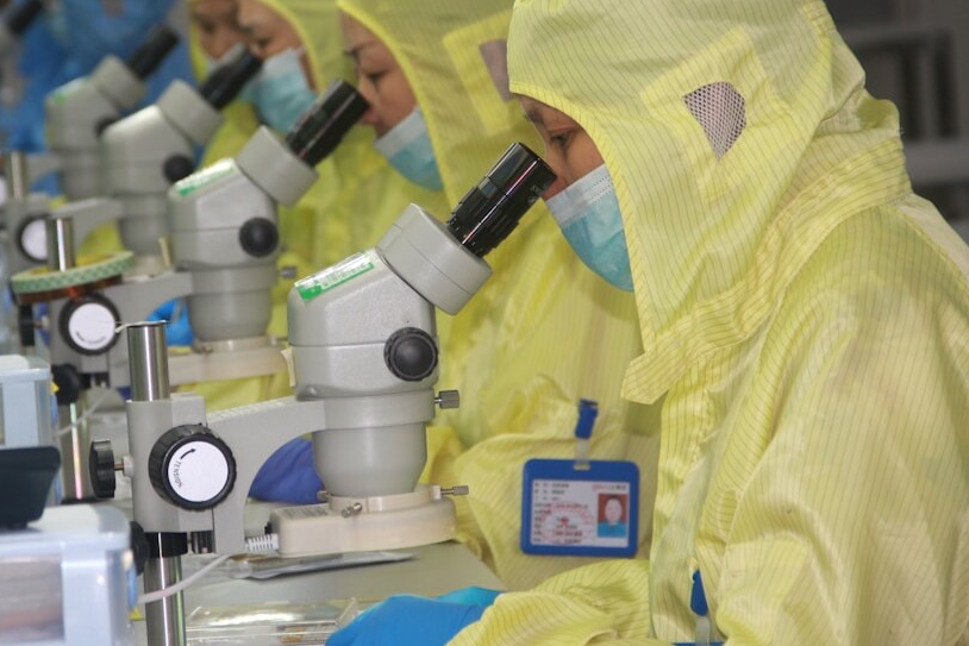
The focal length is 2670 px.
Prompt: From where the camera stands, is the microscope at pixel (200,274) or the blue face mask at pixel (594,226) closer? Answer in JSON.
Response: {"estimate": "blue face mask"}

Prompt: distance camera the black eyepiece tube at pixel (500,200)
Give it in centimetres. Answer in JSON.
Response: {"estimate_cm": 182}

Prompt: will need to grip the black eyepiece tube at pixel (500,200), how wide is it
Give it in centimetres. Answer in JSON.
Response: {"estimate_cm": 4}

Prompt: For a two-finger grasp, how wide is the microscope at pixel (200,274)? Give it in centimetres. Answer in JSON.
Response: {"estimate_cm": 25}

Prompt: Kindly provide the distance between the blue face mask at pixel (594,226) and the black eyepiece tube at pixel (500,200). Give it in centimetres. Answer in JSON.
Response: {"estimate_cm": 8}

